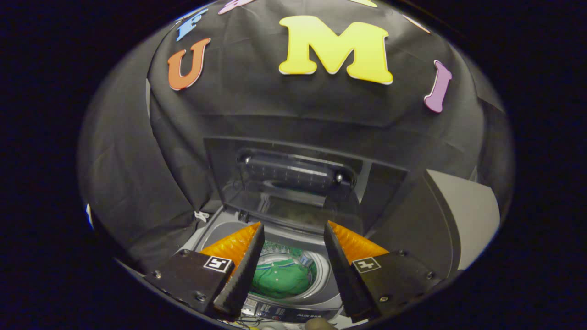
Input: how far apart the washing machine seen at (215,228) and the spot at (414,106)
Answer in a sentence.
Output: My estimate is 729 mm.
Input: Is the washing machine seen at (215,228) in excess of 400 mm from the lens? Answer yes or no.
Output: No.
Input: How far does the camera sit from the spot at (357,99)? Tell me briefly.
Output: 400 mm.
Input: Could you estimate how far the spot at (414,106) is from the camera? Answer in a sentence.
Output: The spot at (414,106) sits about 356 mm away.
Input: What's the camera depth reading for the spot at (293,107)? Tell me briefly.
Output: Close to 456 mm.
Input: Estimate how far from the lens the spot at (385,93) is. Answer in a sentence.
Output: It's 361 mm away.
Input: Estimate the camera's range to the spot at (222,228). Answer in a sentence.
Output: It's 274 mm away.
